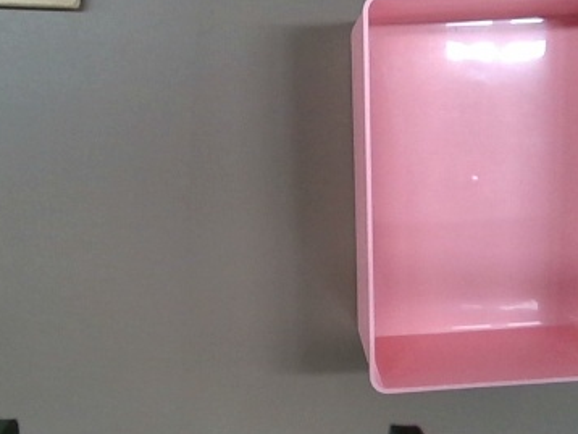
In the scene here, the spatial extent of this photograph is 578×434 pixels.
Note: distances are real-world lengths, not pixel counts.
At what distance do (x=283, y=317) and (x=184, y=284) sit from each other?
100 millimetres

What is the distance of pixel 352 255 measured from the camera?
23.78 inches

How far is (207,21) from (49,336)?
0.335 meters

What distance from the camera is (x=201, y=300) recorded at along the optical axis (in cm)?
60.0

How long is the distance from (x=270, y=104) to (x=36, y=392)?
14.28 inches

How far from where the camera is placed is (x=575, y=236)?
2.021 ft

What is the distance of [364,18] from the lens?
0.472 meters

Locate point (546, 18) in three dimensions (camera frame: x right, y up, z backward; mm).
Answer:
(233, 181, -577)

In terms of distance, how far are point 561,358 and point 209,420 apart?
334mm

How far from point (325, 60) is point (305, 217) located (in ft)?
0.477

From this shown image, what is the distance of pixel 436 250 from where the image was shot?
1.993ft

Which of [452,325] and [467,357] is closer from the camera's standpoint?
[467,357]

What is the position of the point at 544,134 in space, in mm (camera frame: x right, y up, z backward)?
(239, 77, -597)

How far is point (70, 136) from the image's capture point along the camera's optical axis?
56.3 centimetres

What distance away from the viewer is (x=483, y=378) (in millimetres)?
535

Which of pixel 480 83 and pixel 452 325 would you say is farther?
pixel 452 325

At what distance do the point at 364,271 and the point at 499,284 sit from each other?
0.523ft

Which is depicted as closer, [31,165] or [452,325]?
[31,165]

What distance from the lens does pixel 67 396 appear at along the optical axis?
0.605 metres

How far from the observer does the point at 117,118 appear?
56.4 cm

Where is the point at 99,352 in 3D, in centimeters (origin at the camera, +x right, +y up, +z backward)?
(-18.5, -13.2, -60.0)
